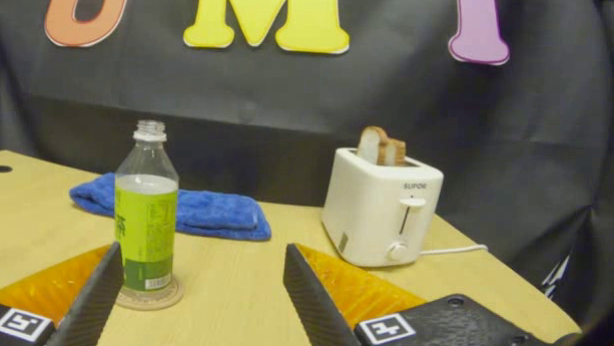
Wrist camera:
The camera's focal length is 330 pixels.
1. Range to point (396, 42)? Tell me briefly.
The estimated depth of point (396, 42) from the camera is 565 mm.
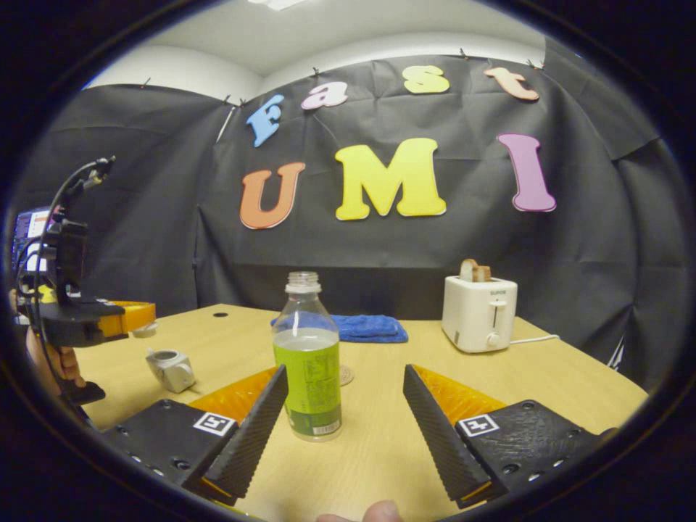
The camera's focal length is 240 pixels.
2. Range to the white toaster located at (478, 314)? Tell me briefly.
The estimated depth of the white toaster located at (478, 314) from the camera is 383 mm.
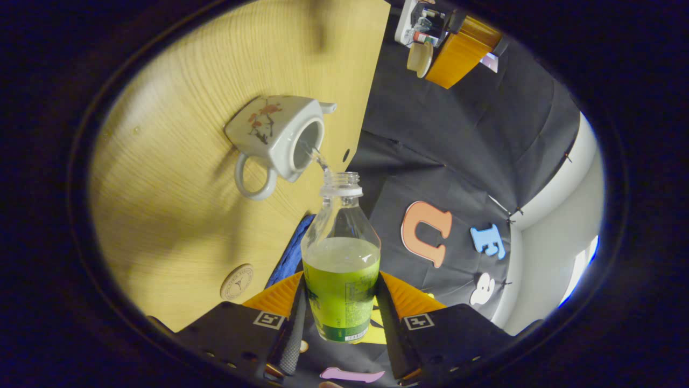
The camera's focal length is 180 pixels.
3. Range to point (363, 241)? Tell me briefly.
The estimated depth of point (363, 241) from the camera is 110 mm.
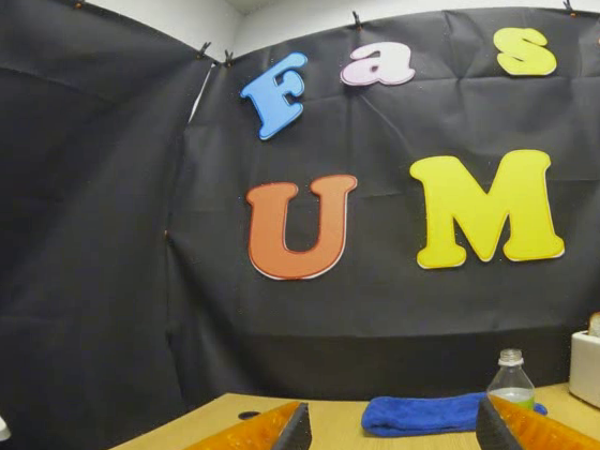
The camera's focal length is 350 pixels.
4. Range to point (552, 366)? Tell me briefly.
The estimated depth of point (552, 366) from the camera is 520 mm.
